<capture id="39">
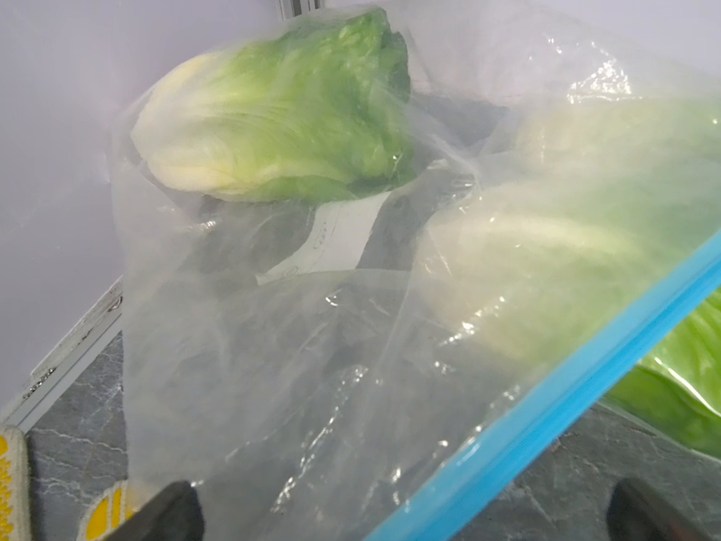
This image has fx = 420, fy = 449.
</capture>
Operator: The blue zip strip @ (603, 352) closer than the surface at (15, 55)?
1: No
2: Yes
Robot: 2: Yes
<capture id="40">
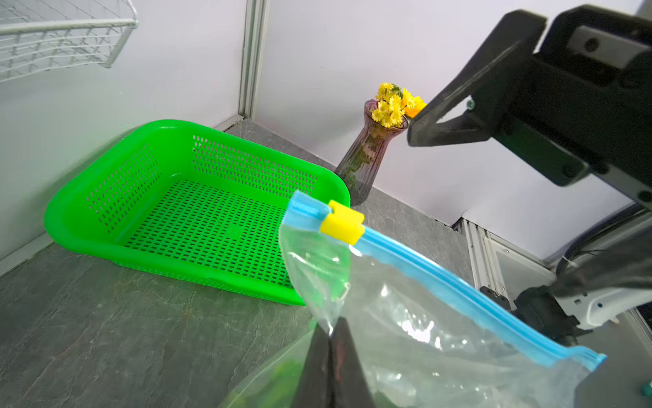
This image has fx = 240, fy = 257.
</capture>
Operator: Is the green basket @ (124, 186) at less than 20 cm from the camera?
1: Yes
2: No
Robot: 2: No
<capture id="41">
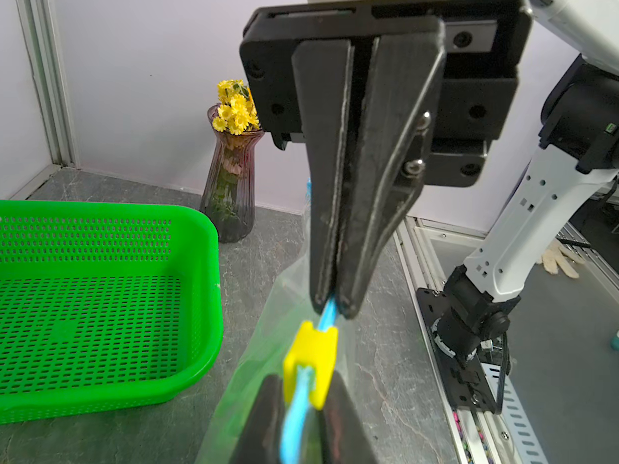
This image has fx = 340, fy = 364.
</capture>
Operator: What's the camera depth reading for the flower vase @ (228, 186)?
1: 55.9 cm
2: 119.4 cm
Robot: 1: 55.9 cm
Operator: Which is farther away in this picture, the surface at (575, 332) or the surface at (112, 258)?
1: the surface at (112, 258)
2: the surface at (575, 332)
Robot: 2: the surface at (575, 332)
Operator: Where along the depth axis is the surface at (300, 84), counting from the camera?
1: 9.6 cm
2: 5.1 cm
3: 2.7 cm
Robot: 1: 9.6 cm
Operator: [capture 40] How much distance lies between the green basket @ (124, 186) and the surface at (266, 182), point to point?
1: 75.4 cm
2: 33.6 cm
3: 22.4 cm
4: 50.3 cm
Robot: 3: 22.4 cm
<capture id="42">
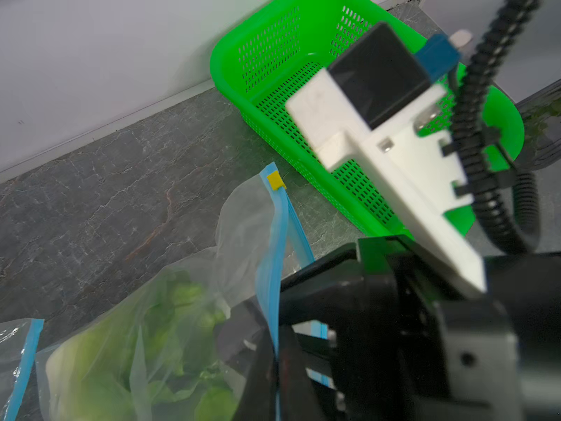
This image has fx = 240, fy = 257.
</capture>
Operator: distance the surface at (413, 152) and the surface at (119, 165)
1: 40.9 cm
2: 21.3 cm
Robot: 1: 40.9 cm
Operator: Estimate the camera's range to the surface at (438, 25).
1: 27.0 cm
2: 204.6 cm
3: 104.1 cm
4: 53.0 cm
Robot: 4: 53.0 cm
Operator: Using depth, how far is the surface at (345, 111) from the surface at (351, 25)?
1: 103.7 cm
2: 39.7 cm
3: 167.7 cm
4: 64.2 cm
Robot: 2: 39.7 cm
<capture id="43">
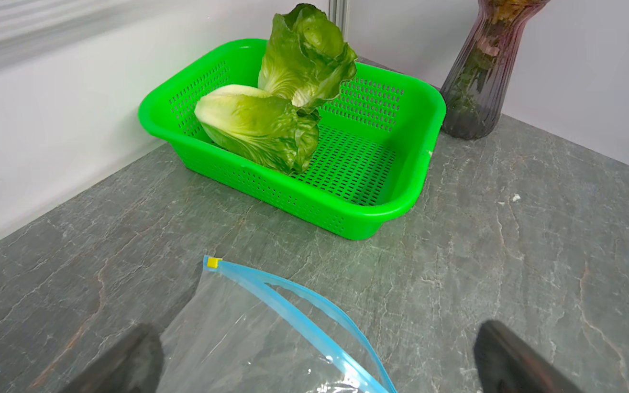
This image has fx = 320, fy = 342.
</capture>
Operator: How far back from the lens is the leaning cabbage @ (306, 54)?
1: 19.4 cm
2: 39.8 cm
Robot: 2: 39.8 cm
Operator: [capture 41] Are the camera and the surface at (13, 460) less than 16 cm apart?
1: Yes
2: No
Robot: 2: No
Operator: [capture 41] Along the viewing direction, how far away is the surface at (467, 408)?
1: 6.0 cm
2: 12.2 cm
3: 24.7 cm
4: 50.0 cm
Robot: 4: 50.0 cm
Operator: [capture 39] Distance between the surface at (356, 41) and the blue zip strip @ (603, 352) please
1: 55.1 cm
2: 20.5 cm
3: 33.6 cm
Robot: 2: 20.5 cm
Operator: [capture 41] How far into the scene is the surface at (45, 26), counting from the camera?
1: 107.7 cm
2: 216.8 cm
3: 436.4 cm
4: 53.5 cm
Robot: 4: 53.5 cm
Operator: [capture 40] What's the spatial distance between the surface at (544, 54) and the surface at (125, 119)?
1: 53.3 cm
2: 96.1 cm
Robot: 1: 53.3 cm
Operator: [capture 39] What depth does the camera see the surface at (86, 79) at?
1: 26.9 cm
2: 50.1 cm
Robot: 1: 26.9 cm
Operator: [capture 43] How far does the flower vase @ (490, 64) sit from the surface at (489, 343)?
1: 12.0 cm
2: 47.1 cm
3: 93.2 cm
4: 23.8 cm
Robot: 2: 47.1 cm
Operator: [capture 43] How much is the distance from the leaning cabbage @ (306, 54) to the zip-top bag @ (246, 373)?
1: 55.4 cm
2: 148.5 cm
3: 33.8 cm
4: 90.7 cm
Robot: 3: 33.8 cm
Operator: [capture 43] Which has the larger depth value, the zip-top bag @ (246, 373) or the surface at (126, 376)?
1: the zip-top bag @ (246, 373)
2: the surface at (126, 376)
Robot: 1: the zip-top bag @ (246, 373)
